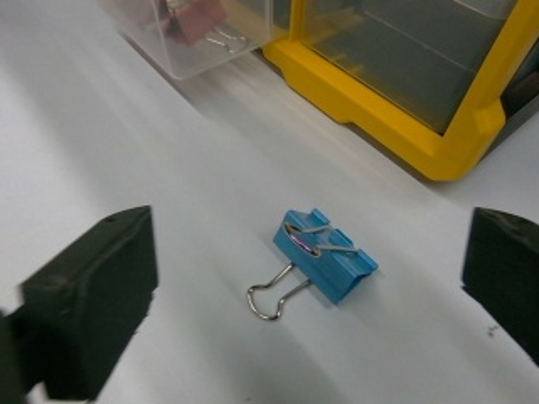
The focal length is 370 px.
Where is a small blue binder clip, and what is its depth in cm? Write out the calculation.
Location: (317, 248)
Opposite edges: (261, 317), (340, 231)
Apparent span = √((340 − 261)² + (317 − 231)²) = 117 px
Physical span ≈ 5.2 cm
Distance from the camera = focal length × physical span / apparent span = 370 × 5.2 / 117 = 16.4 cm
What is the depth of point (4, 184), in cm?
19.1
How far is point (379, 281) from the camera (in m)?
0.167
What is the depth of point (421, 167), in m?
0.193
